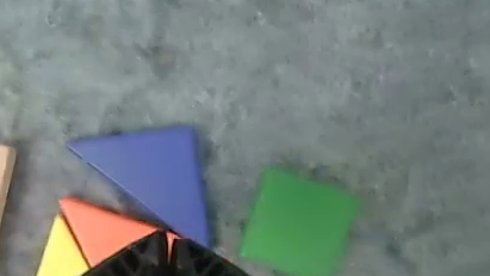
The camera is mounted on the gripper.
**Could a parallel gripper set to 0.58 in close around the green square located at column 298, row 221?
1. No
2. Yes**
1

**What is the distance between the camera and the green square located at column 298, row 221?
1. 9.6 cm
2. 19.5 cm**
2

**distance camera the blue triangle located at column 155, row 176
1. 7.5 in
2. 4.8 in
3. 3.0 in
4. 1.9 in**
1

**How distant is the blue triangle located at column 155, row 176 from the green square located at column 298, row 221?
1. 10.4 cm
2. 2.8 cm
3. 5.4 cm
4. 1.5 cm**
3

